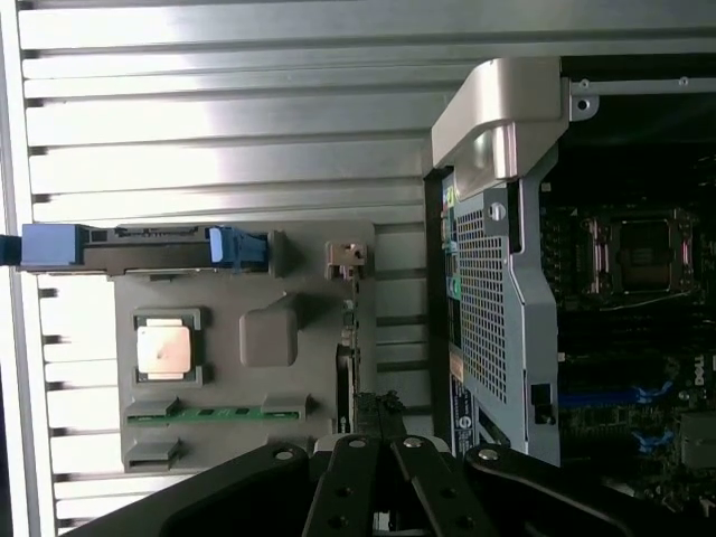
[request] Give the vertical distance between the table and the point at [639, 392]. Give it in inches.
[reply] 1.1 in
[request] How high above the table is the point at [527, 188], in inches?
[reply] 6.0 in
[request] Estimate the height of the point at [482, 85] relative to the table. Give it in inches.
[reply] 6.4 in
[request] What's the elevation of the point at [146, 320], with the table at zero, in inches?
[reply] 0.7 in
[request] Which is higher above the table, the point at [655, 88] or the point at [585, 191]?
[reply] the point at [655, 88]
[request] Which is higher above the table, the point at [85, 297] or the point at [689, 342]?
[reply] the point at [689, 342]
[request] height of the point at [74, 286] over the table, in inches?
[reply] 0.0 in
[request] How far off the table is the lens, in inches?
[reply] 14.9 in
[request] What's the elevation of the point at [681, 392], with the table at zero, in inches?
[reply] 0.7 in
